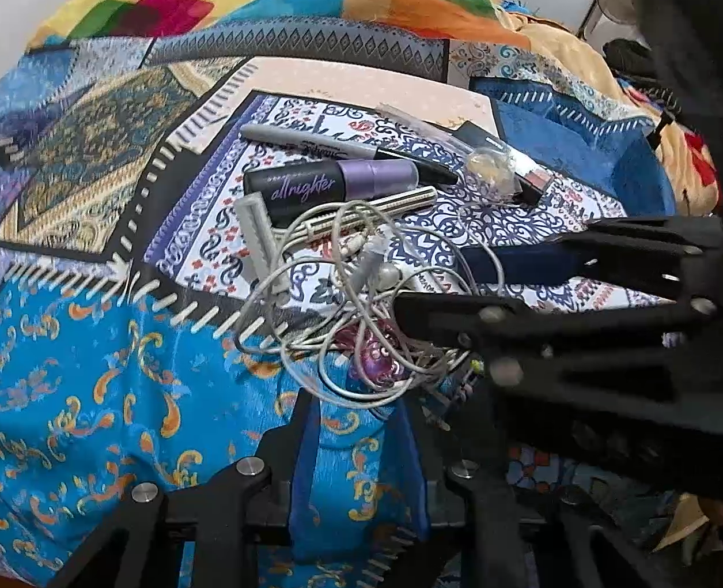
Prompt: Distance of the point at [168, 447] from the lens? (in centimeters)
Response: around 10.6 centimeters

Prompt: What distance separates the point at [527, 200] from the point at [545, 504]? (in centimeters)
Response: around 18.7 centimeters

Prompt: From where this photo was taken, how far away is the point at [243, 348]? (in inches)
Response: around 5.2 inches

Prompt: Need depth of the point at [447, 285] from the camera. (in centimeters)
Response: around 16.4 centimeters

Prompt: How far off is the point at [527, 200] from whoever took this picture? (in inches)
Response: around 8.0 inches

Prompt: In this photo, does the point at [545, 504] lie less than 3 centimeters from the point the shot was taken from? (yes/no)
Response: no

